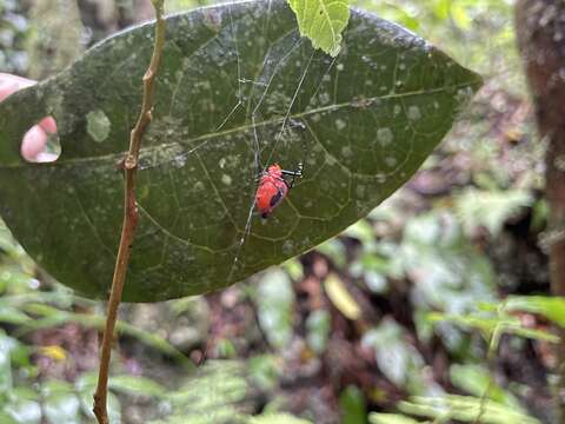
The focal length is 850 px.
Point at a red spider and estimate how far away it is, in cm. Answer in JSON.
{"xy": [274, 187], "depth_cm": 18.1}
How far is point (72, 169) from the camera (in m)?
0.186
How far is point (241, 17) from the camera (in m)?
0.178
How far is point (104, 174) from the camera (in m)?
0.184
